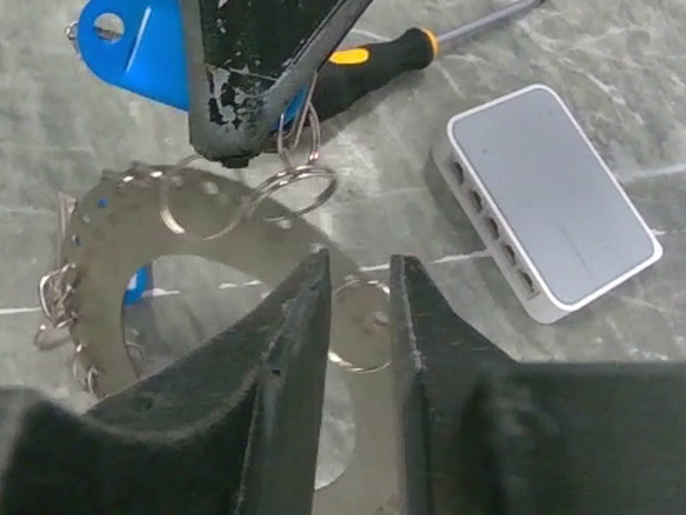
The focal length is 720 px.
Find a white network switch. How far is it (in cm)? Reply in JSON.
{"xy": [546, 195], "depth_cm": 33.5}
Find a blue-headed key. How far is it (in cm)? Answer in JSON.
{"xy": [135, 44], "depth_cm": 15.0}
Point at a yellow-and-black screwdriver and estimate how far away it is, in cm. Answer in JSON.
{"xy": [403, 52], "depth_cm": 35.1}
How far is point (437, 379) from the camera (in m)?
0.082
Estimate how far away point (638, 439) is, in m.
0.032
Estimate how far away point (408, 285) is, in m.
0.122
